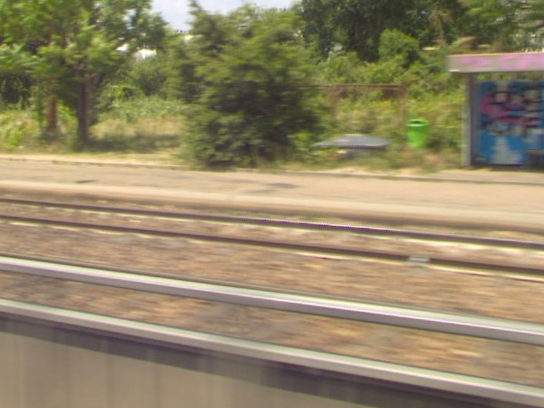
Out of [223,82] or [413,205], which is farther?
[223,82]

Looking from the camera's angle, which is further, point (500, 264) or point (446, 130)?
point (446, 130)

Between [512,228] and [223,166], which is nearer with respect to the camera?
[512,228]

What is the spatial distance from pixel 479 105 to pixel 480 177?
2184 mm

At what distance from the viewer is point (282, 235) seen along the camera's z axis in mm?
10150

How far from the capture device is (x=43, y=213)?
1171 centimetres

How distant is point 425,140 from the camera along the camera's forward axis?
18525 millimetres

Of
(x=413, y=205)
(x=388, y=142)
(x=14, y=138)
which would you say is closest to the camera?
(x=413, y=205)

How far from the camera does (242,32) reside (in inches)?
827

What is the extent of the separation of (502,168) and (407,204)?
6.16 metres

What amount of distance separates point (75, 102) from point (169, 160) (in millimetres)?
5205

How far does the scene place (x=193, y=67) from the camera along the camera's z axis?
20096 mm

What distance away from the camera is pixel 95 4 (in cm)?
2269

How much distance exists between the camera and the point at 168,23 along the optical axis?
25.2 metres

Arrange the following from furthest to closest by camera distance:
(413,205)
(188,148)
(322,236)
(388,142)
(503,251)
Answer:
(188,148) > (388,142) > (413,205) > (322,236) > (503,251)

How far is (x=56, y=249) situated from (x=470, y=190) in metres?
9.30

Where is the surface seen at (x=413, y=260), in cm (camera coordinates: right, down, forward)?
(138, 52, 827)

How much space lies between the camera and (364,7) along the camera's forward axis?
64196 millimetres

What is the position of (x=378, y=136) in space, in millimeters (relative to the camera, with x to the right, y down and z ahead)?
(2469, -1547, 19137)

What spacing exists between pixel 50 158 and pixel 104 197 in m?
10.2

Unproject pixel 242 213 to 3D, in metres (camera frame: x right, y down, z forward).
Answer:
(-0.44, 0.13, 11.25)

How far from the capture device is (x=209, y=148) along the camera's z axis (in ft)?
63.6

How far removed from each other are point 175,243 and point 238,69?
32.9ft
